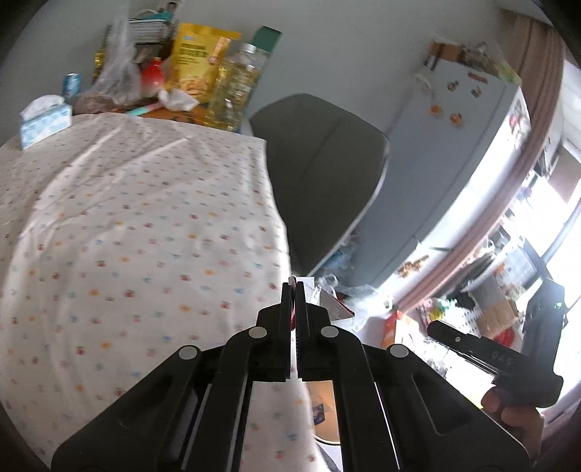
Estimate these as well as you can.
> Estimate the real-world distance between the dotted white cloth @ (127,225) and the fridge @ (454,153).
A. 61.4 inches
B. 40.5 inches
B
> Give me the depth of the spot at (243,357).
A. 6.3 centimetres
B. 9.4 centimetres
A
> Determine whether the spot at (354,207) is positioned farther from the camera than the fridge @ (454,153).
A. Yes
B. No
B
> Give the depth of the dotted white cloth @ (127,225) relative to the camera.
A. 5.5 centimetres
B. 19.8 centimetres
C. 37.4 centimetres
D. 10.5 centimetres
B
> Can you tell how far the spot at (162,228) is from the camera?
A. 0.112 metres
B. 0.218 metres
B
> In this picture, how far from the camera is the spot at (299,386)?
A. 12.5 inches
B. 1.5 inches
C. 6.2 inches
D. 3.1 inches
C
